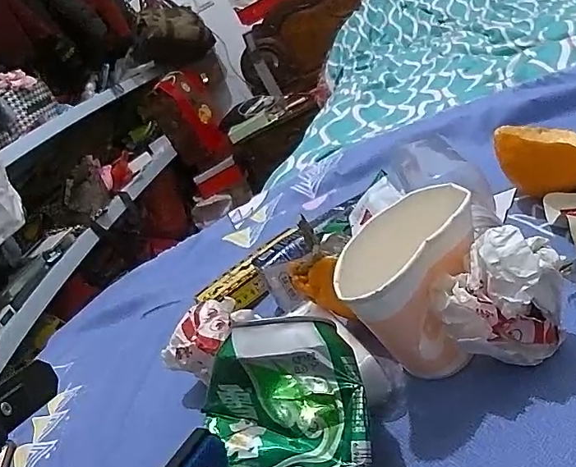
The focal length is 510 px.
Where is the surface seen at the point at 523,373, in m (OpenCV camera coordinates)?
(0.117, 0.071, 0.229)

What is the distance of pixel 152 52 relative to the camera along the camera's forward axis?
2200 mm

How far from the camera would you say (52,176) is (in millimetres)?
1613

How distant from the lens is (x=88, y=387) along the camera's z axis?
1.678ft

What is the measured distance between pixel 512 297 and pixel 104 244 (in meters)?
1.57

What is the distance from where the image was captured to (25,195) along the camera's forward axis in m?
1.51

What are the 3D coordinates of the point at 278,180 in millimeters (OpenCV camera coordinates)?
(-18, -89, 862)

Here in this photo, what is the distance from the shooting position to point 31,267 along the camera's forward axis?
4.297 feet

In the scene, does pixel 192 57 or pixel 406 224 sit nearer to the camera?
pixel 406 224

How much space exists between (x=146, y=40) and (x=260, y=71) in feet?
1.97

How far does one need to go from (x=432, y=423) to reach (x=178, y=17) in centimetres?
237.0

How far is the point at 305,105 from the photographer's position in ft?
6.99

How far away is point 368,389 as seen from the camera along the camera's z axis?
0.26 metres

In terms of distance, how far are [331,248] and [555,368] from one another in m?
0.19

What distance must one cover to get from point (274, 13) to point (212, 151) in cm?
74.8

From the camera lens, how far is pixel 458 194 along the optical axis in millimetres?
252

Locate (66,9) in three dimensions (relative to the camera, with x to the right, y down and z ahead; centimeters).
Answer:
(-92.8, -87.9, 173.6)

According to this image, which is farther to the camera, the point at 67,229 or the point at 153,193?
the point at 153,193

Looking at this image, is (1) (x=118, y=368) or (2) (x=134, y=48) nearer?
(1) (x=118, y=368)

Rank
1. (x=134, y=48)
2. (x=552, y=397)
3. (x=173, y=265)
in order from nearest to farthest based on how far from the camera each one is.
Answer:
(x=552, y=397), (x=173, y=265), (x=134, y=48)

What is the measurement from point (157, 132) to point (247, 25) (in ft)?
2.28

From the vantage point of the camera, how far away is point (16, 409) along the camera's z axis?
18.6cm

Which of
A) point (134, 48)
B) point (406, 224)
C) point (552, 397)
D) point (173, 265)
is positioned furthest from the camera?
point (134, 48)
